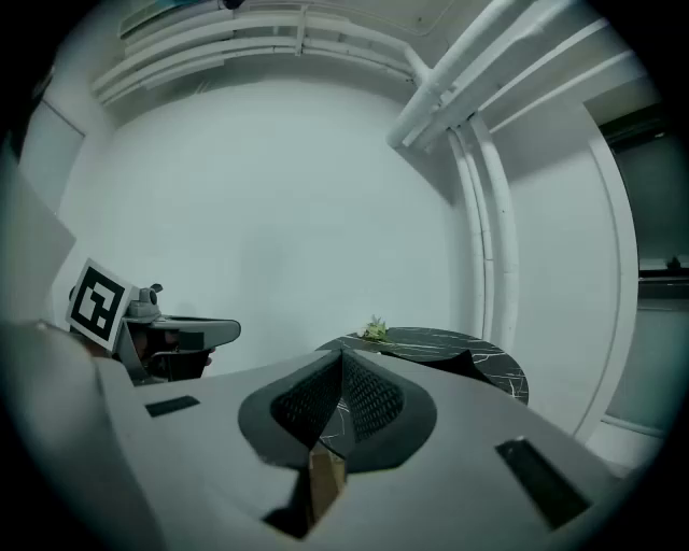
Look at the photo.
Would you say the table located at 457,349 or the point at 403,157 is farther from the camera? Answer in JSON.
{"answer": "point at 403,157"}

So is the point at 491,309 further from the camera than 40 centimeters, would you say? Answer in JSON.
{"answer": true}

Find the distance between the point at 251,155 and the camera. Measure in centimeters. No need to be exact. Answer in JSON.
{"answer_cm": 76}

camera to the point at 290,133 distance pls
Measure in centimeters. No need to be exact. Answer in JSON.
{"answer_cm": 82}

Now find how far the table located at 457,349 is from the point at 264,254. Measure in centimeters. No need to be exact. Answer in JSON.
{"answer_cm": 100}

